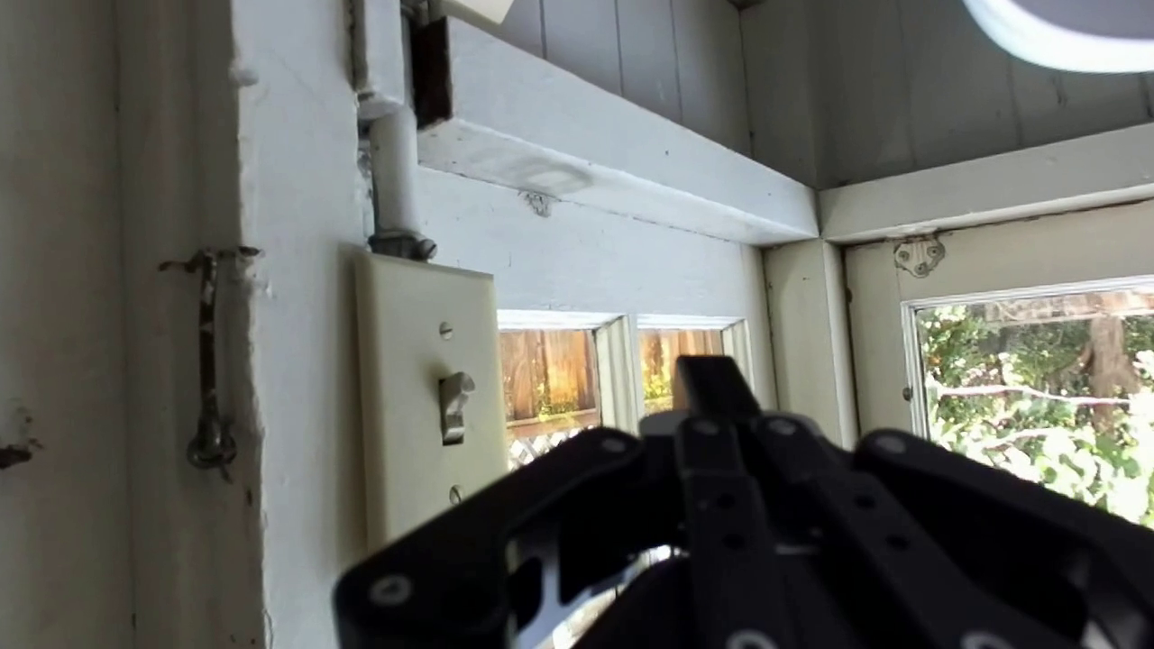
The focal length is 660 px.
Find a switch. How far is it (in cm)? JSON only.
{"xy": [411, 315], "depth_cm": 23.5}
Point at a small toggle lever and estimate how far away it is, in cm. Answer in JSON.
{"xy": [455, 405], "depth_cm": 23.9}
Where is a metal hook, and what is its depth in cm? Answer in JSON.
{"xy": [207, 361], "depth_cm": 20.0}
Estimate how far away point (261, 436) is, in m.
0.197
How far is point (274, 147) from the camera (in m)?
0.210
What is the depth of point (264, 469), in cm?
19.6
